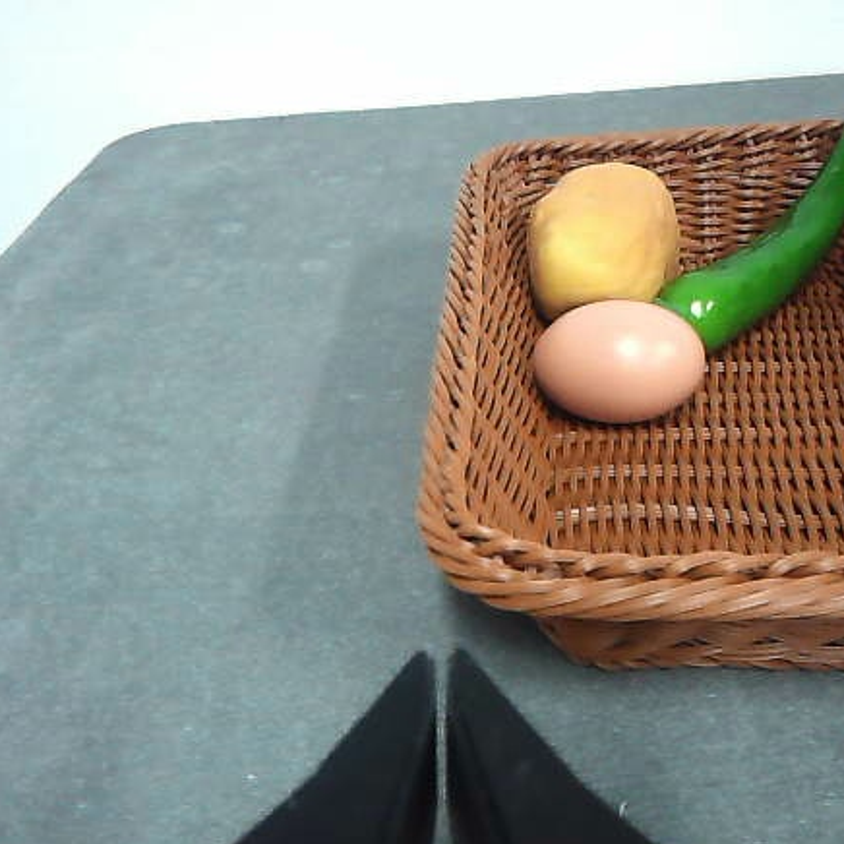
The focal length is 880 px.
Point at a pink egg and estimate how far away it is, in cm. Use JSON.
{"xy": [614, 359], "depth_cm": 29.8}
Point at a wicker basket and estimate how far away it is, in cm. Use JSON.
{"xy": [839, 512], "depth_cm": 28.3}
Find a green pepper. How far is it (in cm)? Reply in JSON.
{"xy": [723, 299], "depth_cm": 33.7}
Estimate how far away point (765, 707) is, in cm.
23.9
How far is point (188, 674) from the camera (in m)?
0.262
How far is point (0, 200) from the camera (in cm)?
71.7
